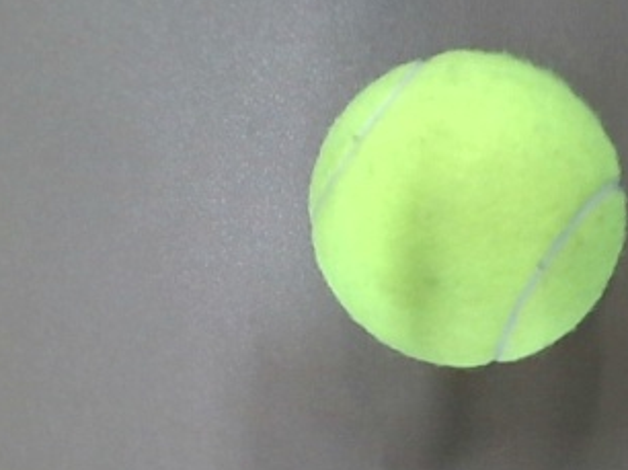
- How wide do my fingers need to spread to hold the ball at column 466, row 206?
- 6.3 centimetres wide.
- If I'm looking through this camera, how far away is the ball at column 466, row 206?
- 15.1 centimetres.
